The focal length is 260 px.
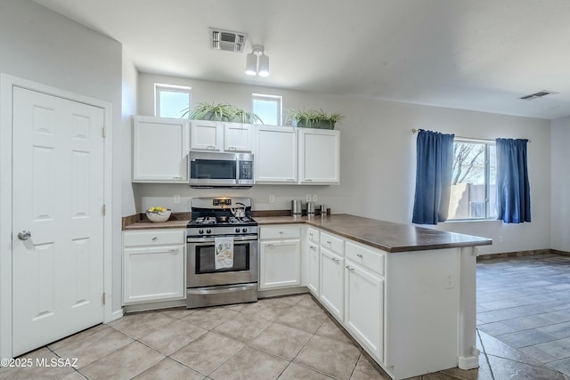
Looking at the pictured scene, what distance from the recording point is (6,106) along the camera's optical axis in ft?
6.40

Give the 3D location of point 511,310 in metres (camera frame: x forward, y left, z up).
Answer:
(2.93, -2.53, -1.34)

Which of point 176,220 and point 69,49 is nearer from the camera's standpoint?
point 69,49

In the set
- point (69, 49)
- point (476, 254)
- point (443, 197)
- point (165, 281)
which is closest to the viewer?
point (476, 254)

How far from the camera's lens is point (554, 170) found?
17.6 feet

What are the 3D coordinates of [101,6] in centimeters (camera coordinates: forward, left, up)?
(217, 151, 152)

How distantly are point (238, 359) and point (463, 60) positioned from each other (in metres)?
3.80

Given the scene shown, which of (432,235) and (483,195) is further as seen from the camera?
(483,195)

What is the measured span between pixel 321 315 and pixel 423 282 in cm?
129

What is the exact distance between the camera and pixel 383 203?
14.3 feet

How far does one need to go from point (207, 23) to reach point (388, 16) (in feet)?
5.27

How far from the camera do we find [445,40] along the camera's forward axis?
2578 mm

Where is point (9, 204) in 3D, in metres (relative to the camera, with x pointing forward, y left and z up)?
(1.98, 2.08, -0.11)

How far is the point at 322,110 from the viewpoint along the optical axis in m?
4.05

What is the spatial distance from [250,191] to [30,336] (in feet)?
8.34

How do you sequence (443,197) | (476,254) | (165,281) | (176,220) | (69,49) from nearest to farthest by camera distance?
1. (476,254)
2. (69,49)
3. (165,281)
4. (176,220)
5. (443,197)

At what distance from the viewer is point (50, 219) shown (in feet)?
7.28

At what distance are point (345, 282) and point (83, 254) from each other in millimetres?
2422

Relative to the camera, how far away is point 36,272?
214 cm

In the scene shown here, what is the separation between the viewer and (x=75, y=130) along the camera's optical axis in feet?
7.76

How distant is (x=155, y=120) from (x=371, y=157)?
10.5ft

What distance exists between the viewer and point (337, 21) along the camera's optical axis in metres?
2.34
